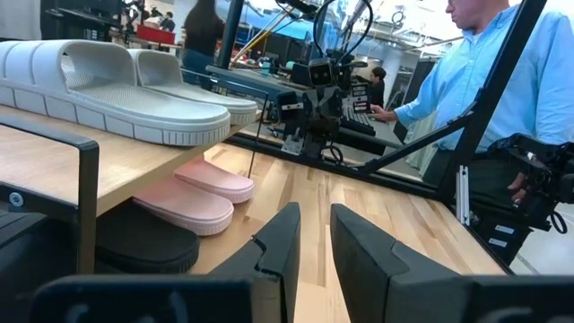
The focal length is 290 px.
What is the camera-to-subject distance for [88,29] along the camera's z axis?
291.2 centimetres

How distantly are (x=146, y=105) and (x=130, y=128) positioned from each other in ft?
0.10

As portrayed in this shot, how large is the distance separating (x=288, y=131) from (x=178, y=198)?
387 millimetres

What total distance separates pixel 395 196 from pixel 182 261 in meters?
0.45

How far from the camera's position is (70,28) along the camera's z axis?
2.84 meters

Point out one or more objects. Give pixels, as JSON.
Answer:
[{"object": "light blue shirt", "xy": [534, 76]}]

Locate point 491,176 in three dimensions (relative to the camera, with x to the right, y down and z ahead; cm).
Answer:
(52.6, 3.2, 74.9)

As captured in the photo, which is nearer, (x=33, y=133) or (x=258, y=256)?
(x=258, y=256)

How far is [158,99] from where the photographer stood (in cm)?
28.6

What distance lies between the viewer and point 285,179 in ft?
1.71

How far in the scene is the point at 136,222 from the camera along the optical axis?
315mm

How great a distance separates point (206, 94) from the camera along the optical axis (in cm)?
35.1

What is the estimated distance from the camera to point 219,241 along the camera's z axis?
336 mm

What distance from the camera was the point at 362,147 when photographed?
0.75 m

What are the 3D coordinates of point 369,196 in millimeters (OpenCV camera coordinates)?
(149, 61, 544)

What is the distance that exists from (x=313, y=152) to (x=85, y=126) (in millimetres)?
487

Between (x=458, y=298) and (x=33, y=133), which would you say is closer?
(x=458, y=298)

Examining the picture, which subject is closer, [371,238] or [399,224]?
[371,238]
